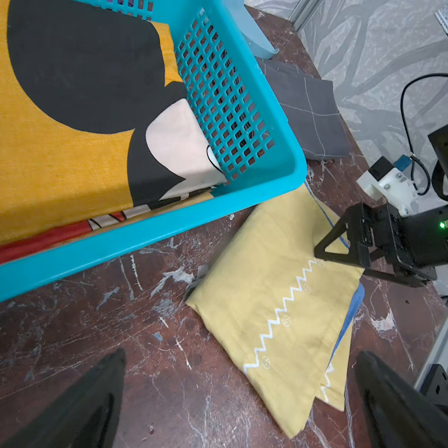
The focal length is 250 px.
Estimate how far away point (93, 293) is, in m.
0.204
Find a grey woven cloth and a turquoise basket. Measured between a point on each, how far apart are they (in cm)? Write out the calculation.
Grey woven cloth: pixel (305, 94), depth ≈ 47.4 cm
Turquoise basket: pixel (230, 97), depth ≈ 26.9 cm
Gap across the image ≈ 16.9 cm
Depth gap = 47.4 - 26.9 = 20.5 cm
Distance = sqrt(gap across the image^2 + depth gap^2) = sqrt(16.9^2 + 20.5^2) = 26.6 cm
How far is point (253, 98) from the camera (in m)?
0.253
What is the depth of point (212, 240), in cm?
28.0
